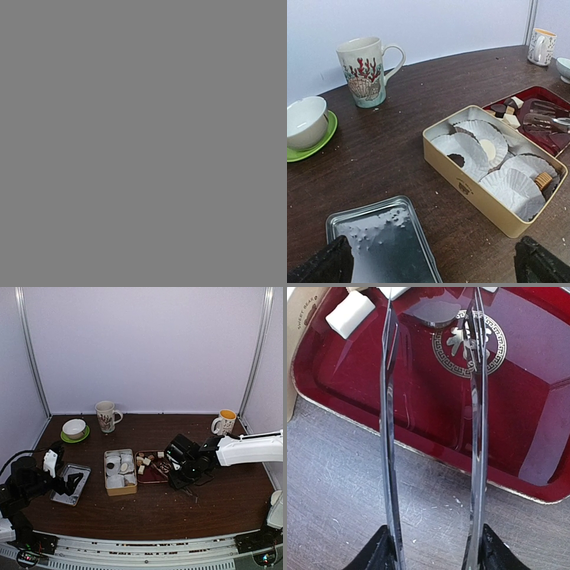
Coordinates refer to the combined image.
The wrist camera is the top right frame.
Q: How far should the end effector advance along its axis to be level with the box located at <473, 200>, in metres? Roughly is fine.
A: Roughly 0.14 metres.
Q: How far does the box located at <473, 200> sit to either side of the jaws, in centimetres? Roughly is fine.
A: Best guess: 5 centimetres to the right.
